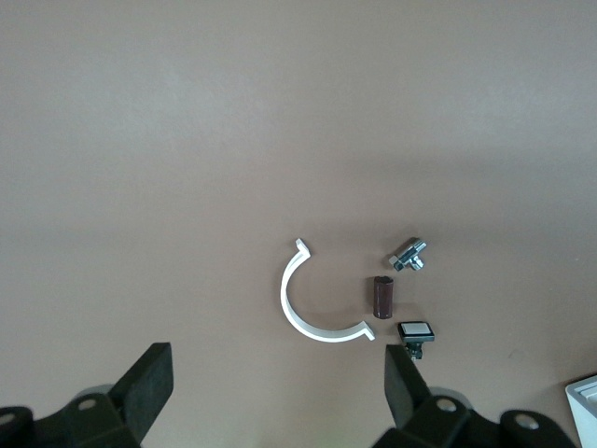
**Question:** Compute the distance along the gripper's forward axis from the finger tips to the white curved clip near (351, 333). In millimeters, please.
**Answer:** Still 399 mm.

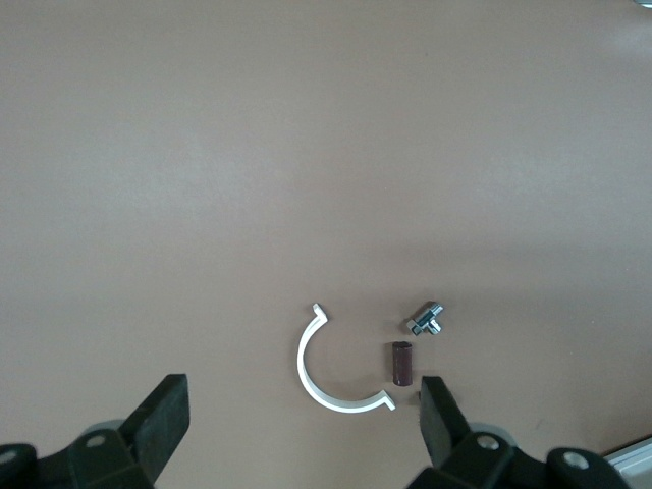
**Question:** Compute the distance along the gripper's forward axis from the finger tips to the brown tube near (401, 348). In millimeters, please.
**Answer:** Still 413 mm.

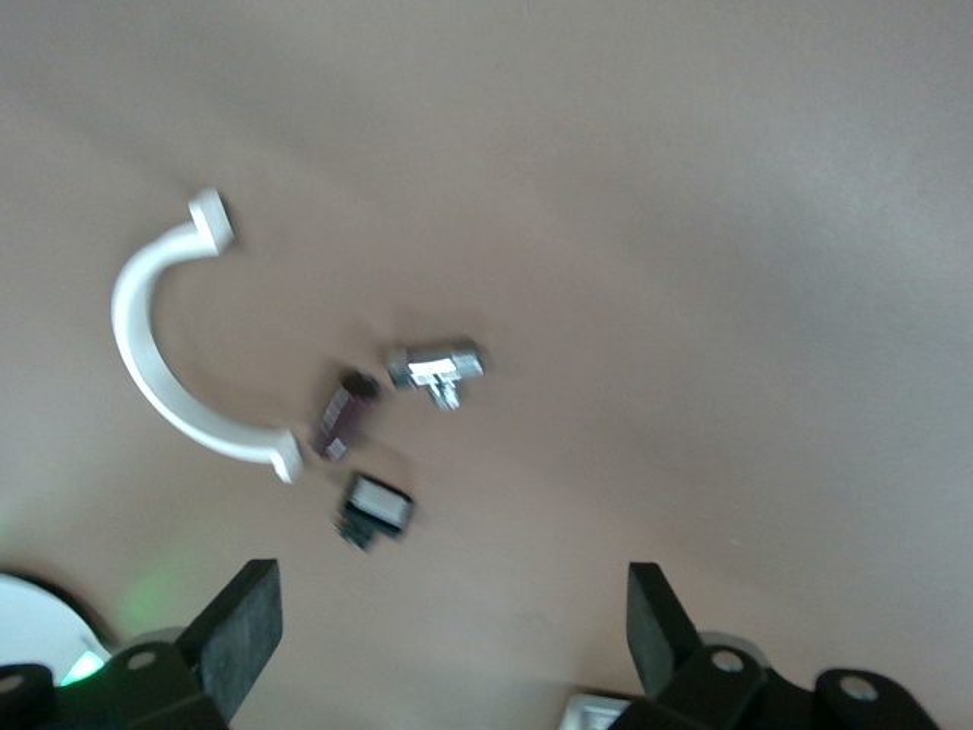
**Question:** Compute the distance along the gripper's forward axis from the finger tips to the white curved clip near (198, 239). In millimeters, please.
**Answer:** Still 188 mm.

